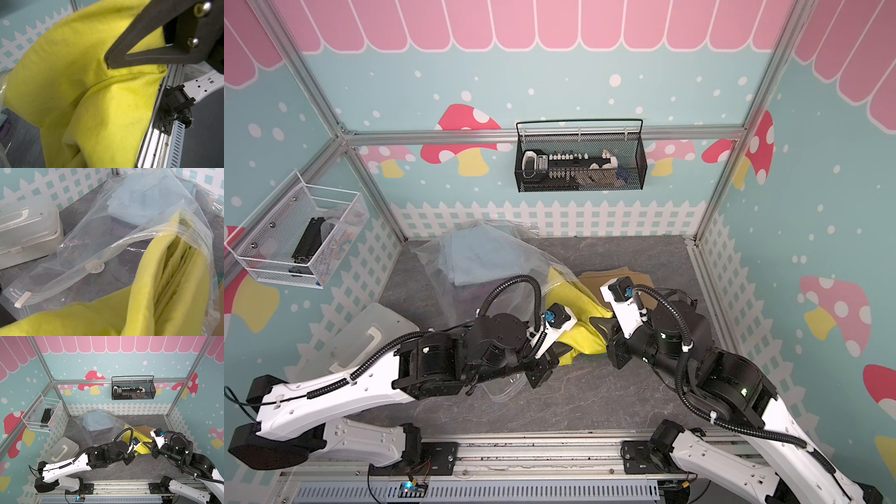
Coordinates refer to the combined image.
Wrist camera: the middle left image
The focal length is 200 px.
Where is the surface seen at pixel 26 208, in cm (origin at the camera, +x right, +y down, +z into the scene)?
(-25.9, -12.3, 64.4)

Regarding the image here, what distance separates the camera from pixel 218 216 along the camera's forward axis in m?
0.67

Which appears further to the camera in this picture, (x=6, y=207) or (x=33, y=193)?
(x=33, y=193)

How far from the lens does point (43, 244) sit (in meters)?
0.65

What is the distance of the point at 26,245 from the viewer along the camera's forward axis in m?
0.63

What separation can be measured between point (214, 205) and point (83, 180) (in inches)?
22.46

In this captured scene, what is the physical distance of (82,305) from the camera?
151 mm

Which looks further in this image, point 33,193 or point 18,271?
point 33,193

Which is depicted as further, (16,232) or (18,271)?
(18,271)

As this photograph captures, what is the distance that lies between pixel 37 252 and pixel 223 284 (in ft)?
1.80

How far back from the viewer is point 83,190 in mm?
951

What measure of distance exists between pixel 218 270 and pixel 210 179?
317 mm

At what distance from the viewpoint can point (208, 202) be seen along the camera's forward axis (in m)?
0.69

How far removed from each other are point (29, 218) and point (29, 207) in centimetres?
5.5

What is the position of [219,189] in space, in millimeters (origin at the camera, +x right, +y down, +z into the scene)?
(376, -203, 654)

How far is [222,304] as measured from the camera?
398 millimetres

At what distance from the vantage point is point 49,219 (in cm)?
62.0
